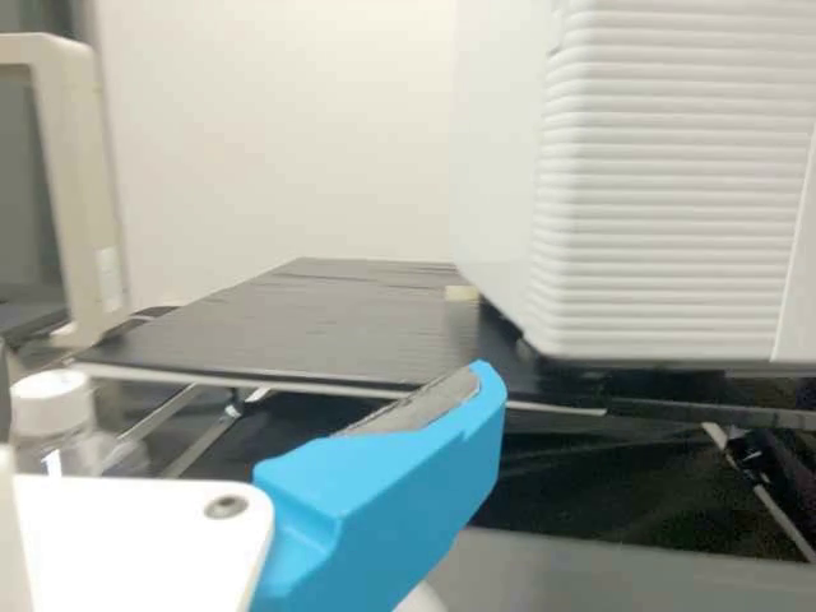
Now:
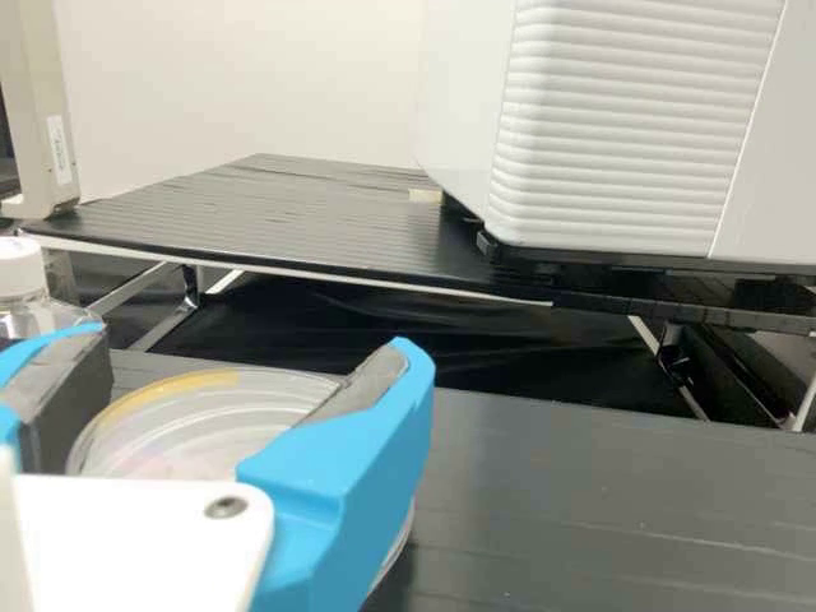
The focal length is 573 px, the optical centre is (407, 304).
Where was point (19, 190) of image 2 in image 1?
[70, 320]
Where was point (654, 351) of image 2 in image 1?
[721, 445]
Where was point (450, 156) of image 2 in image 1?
[485, 260]
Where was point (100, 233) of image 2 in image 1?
[145, 358]
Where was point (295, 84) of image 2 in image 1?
[333, 191]
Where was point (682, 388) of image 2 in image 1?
[757, 487]
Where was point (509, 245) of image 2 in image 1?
[552, 357]
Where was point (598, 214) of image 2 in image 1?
[645, 322]
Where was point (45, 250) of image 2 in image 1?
[92, 379]
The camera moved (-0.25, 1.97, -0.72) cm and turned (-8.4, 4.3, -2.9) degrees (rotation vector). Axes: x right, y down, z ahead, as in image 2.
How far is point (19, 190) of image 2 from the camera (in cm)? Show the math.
In image 1: (70, 320)
Lens distortion: small
Without the rotation = (70, 320) rotated by (8.4, -4.3, 2.9) degrees = (8, 215)
Parallax in y = 215 - 190 = 25 px
Pixels from centre = 215 - 304 = -89 px
Depth = (focal length × move down - pixels from centre × move ahead) / parallax = (573 × 1.97 - (-89) × (-0.72)) / 25 = (1128.81 - 64.08) / 25 = 1064.73 / 25 = 42.6 cm
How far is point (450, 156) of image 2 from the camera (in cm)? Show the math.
In image 1: (485, 260)
Lens distortion: small
Without the rotation = (485, 260) rotated by (8.4, -4.3, 2.9) degrees = (447, 178)
Parallax in y = 178 - 156 = 22 px
Pixels from centre = 178 - 304 = -126 px
Depth = (focal length × move down - pixels from centre × move ahead) / parallax = (573 × 1.97 - (-126) × (-0.72)) / 22 = (1128.81 - 90.72) / 22 = 1038.09 / 22 = 47.2 cm
